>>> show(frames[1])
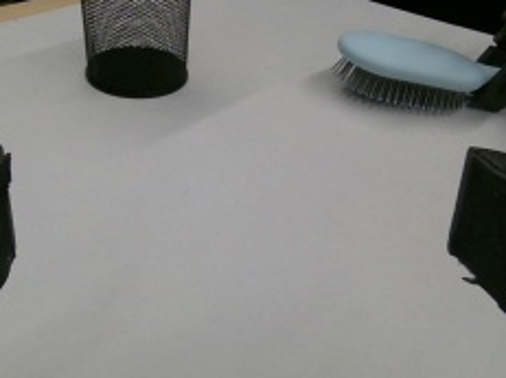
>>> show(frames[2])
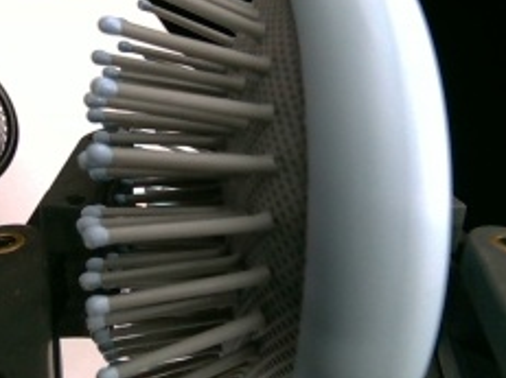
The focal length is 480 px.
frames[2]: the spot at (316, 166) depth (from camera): 6.3 cm
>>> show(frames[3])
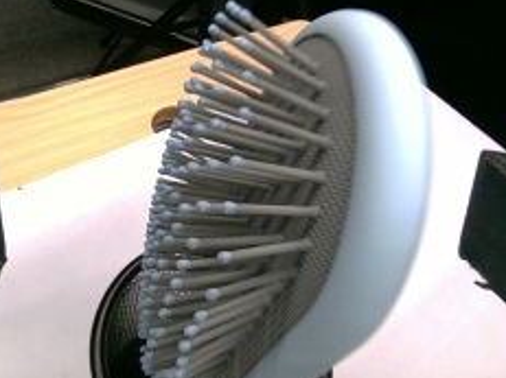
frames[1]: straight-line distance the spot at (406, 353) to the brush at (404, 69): 22.5 cm
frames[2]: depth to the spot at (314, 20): 6.5 cm
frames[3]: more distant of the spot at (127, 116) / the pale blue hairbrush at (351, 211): The spot at (127, 116)
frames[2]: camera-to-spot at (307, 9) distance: 6.7 cm
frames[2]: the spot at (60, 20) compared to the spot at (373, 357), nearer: The spot at (373, 357)
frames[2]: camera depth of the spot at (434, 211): 6.0 cm
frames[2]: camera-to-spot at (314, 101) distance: 6.4 cm
